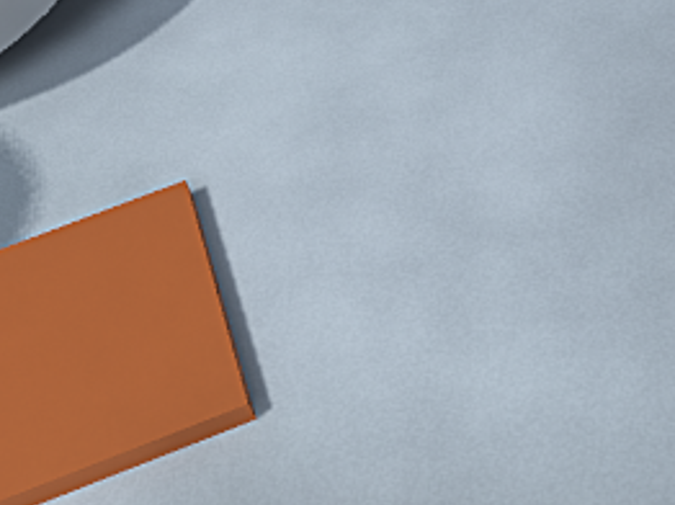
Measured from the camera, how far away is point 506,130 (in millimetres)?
233

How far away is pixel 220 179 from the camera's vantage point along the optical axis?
0.801 feet

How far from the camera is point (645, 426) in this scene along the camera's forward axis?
17.9 centimetres

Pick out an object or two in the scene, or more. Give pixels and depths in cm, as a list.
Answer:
- tile (63, 364): 21.3 cm

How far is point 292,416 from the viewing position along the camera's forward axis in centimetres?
19.9

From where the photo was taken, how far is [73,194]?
253mm

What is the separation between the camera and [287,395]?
20.2cm

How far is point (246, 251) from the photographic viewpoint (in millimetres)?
228

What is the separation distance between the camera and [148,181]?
0.249m
